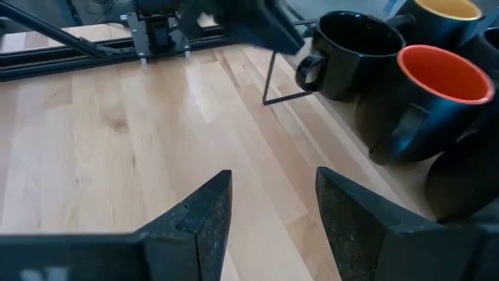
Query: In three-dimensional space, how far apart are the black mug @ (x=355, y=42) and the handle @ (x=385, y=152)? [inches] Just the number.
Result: 6.8
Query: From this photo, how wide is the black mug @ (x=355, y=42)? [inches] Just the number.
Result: 3.3
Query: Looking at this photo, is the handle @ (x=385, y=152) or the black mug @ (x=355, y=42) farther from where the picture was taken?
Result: black mug
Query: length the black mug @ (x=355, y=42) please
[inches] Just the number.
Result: 4.7
